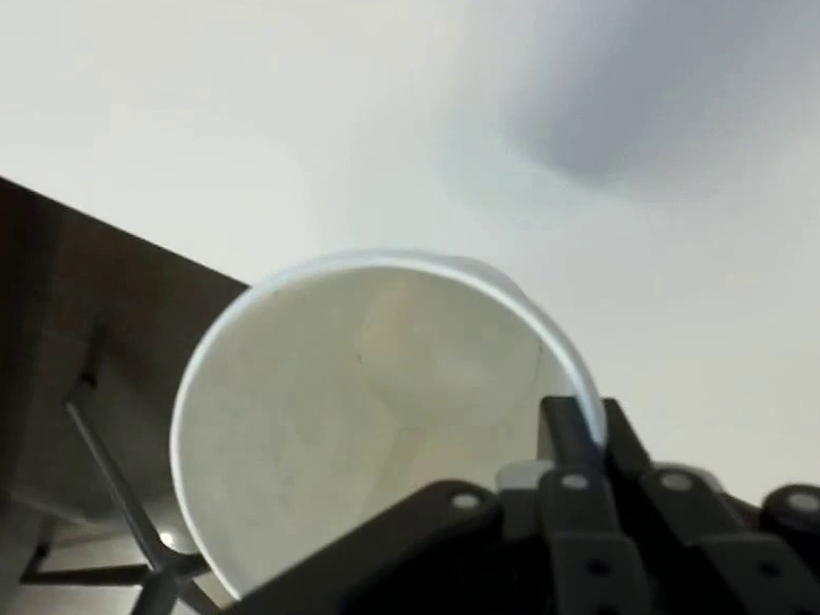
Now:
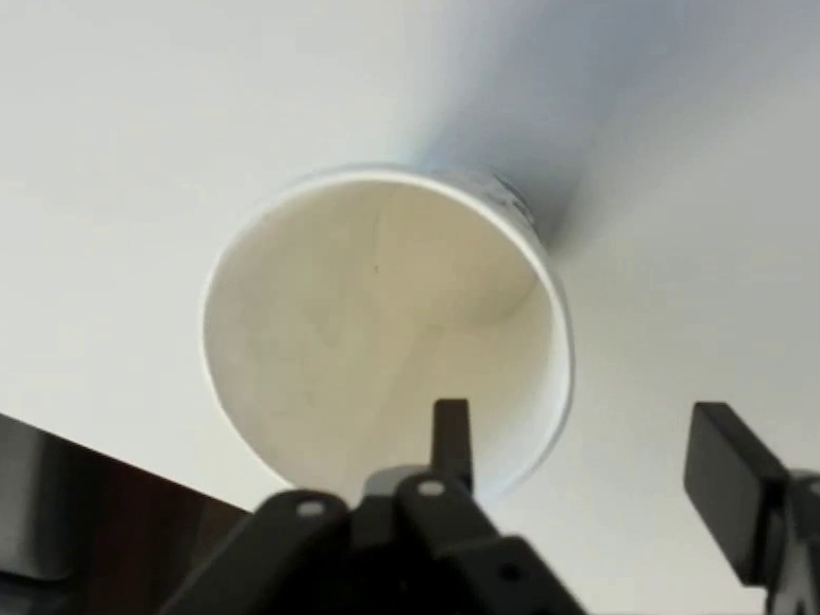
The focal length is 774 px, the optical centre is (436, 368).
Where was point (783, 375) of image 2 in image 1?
[658, 72]
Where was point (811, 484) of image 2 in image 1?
on the gripper
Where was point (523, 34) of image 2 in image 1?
out of view
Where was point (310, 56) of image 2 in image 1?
out of view
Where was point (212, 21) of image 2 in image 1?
out of view
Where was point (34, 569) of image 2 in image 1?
out of view
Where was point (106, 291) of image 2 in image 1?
out of view
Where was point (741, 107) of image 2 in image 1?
out of view
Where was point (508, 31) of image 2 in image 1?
out of view
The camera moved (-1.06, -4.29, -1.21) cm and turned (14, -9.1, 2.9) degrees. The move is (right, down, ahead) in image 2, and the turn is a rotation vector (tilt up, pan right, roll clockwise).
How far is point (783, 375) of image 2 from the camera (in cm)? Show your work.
Same point in image 1: (658, 72)
Lens distortion: small
Corrected for the turn = (658, 72) rotated by (-14, 9.1, -2.9) degrees = (769, 250)
Shift in y = 250 − 375 = -125 px
Pixels from centre = 250 − 368 = -118 px
Depth = (focal length × move down − pixels from centre × move ahead) / shift = (774 × (-4.29) − (-118) × (-1.21)) / (-125) = (-3320.46 − 142.78) / (-125) = -3463.24 / (-125) = 27.7 cm
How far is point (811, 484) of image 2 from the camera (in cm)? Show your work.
Same point in image 1: it moves with the camera, so can't triangulate
Depth ≈ 12.7 cm
